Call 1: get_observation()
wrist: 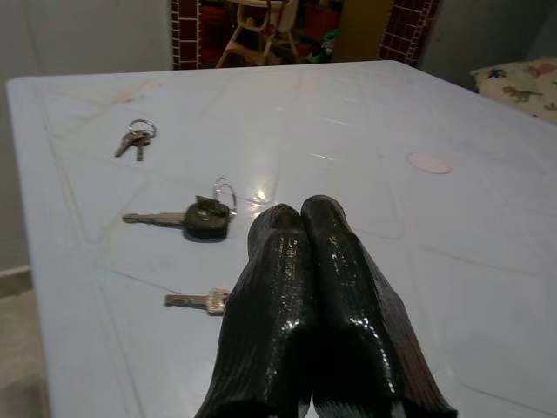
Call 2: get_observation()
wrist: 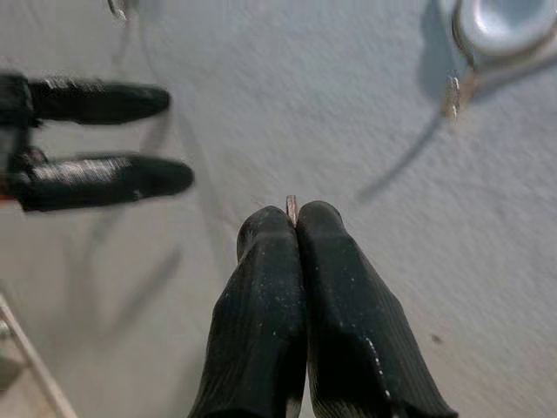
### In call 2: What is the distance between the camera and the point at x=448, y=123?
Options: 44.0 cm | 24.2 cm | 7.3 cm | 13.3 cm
13.3 cm

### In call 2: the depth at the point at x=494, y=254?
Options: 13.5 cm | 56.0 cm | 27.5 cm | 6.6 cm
13.5 cm

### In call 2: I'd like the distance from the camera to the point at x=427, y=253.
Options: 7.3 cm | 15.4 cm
15.4 cm

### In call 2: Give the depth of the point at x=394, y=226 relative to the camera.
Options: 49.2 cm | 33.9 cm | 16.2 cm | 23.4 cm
16.2 cm

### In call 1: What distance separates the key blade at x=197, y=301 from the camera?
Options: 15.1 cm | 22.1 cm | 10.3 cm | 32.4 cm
22.1 cm

